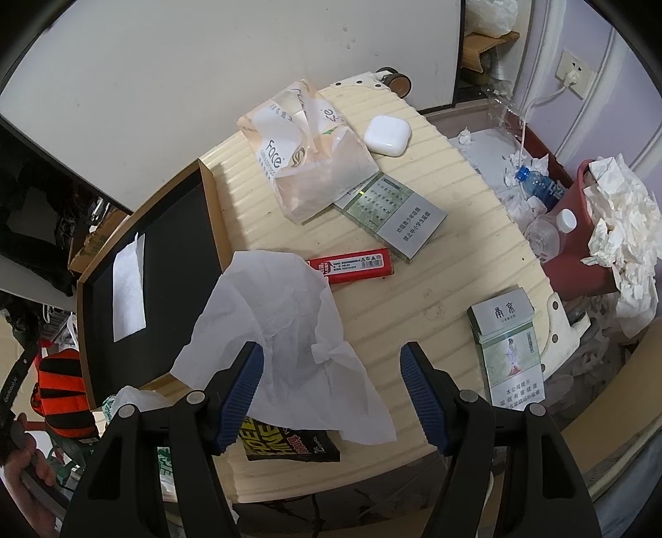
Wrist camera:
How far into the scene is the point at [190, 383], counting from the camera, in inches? 4.8 in.
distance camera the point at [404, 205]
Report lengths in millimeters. 193 mm.
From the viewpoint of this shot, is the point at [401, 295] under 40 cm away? Yes.
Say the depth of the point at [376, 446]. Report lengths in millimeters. 165 mm.
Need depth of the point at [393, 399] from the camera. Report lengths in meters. 0.172 m.
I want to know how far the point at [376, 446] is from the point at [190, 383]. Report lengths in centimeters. 14.1 cm.
